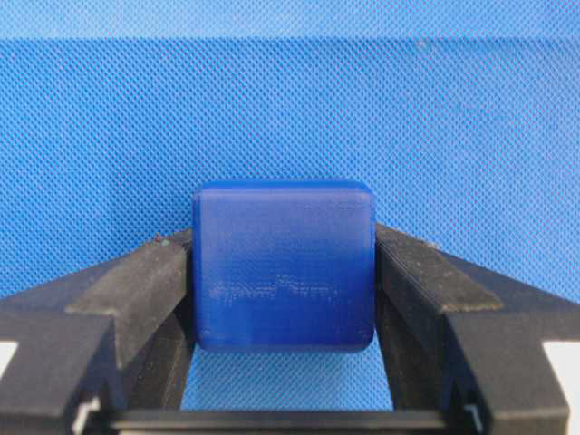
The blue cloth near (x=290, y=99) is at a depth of 16.3 cm.
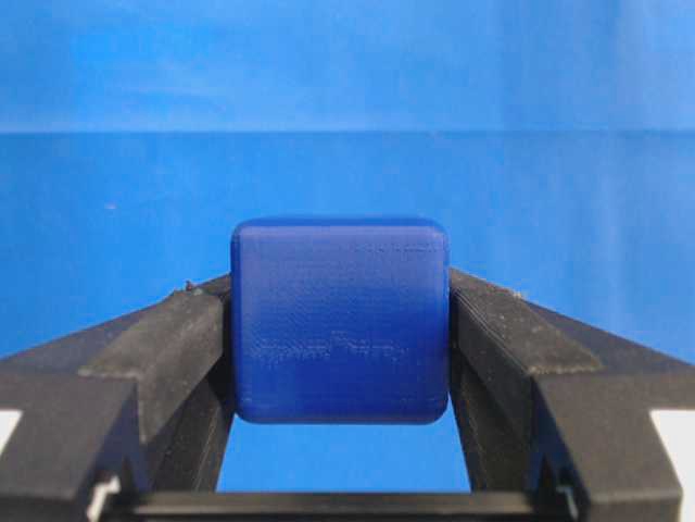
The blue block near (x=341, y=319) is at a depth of 11.8 cm.
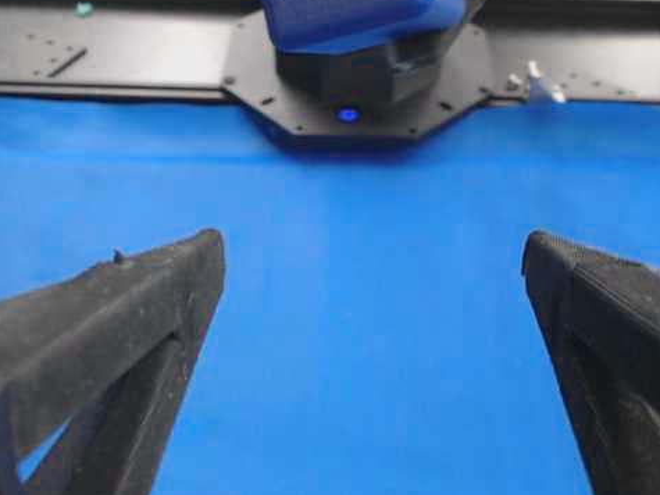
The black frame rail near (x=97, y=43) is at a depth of 72.7 cm.
